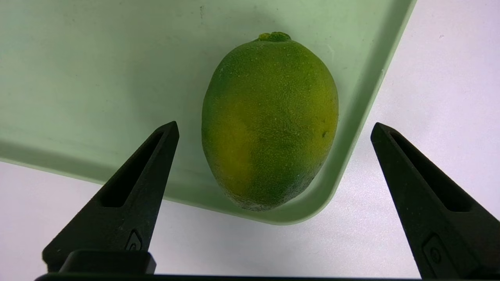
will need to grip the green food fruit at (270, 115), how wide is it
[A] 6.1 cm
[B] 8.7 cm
A
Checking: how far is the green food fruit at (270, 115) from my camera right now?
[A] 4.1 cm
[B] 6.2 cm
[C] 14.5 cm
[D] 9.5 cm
D
